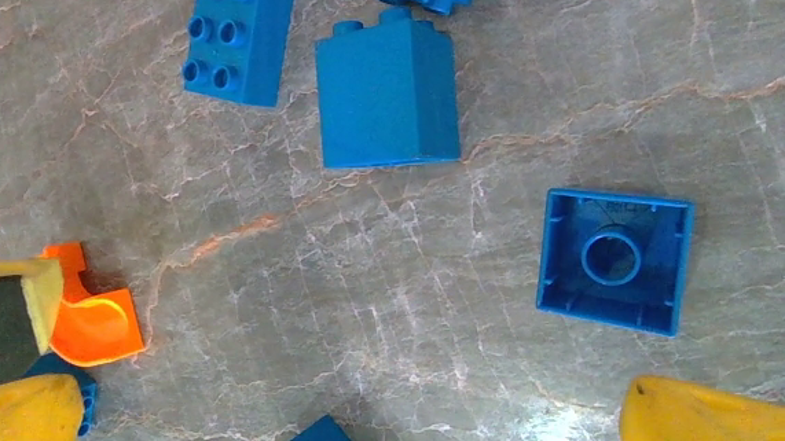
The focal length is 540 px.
<question>the studded blue brick at pixel (387,74) how wide
Report lengths in inches.</question>
<answer>around 1.6 in</answer>
<question>Estimate the camera's range to the studded blue brick at pixel (387,74). Report lengths in inches.</question>
<answer>around 5.8 in</answer>
<question>How far into the scene is the blue lego at pixel (239,22), counting from the camera, in inches?</question>
<answer>around 7.5 in</answer>
